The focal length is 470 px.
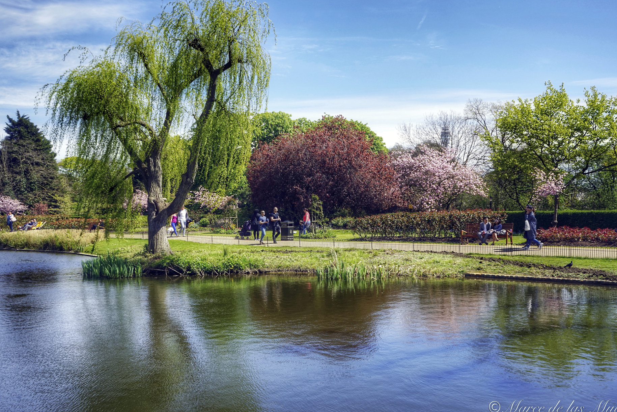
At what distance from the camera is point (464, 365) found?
7.38m

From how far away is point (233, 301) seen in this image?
41.4 ft

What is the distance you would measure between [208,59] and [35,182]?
4466 cm

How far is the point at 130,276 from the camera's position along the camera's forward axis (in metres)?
17.6

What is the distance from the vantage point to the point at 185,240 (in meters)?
26.3

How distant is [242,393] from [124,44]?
1558 centimetres

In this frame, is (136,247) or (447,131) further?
(447,131)

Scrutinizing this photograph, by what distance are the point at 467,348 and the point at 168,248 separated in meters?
14.5

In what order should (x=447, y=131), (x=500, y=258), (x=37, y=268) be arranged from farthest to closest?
(x=447, y=131) > (x=37, y=268) > (x=500, y=258)

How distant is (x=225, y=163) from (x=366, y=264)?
6.58 metres

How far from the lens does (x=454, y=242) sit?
2312cm

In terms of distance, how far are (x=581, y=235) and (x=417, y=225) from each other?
778 centimetres

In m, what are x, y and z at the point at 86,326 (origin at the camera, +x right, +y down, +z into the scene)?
(-4.97, 2.69, 10.57)

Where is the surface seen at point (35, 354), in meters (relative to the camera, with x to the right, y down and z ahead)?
(-5.00, 2.71, 8.67)

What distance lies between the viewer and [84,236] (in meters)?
27.9

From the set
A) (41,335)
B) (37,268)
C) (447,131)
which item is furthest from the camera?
(447,131)

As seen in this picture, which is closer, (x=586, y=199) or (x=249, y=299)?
(x=249, y=299)

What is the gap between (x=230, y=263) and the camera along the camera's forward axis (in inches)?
695

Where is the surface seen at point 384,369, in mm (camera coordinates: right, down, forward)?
(1193, 2578, 7347)

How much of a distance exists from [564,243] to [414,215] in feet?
24.1

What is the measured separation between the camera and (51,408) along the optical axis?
635 cm

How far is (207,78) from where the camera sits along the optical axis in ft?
57.7

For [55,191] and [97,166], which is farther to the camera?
[55,191]
